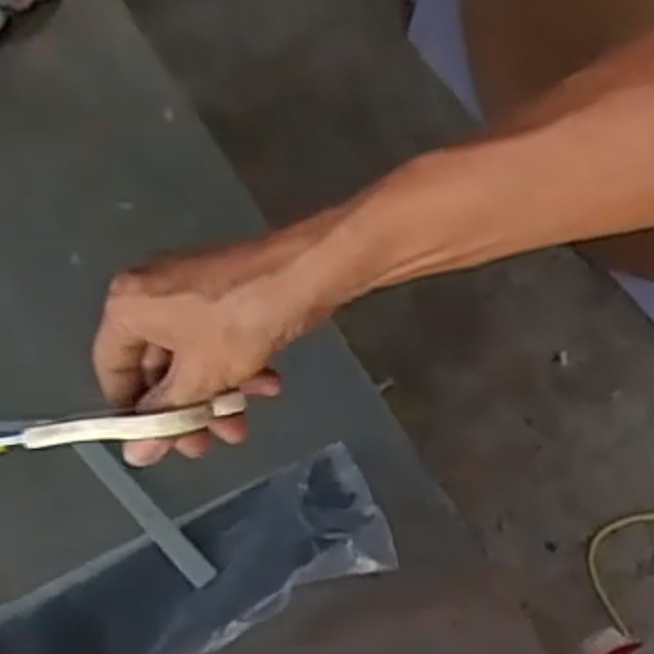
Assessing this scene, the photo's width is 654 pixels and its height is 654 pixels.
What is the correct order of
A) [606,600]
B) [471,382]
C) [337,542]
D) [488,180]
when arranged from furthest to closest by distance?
1. [471,382]
2. [606,600]
3. [337,542]
4. [488,180]

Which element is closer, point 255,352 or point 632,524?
point 255,352

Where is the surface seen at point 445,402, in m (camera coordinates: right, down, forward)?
(0.173, 0.111, 1.524)

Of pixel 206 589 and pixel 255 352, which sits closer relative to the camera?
pixel 255 352

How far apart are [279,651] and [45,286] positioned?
317 mm

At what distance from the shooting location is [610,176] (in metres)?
0.433

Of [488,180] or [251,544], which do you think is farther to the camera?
[251,544]

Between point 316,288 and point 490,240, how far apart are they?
0.077m

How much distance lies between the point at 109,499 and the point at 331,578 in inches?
5.68

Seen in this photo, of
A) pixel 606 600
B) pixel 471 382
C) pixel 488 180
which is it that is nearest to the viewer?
pixel 488 180

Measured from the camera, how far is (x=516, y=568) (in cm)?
137.7

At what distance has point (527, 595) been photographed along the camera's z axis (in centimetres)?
135.3

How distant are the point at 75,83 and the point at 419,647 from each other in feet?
1.683

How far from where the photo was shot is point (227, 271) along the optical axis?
0.450 meters

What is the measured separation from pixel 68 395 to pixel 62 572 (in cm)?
13.2

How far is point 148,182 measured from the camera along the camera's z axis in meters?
0.808

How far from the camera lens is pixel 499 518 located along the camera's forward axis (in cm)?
142.0

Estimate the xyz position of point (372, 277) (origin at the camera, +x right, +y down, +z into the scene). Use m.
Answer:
(0.020, -0.021, 0.457)

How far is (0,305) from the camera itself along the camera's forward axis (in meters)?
0.732

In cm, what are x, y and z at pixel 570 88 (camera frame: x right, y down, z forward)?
(9.6, -9.3, 42.6)

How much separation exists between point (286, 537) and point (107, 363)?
163mm

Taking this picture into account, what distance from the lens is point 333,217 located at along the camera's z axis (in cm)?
44.6

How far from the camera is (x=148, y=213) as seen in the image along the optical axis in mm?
784
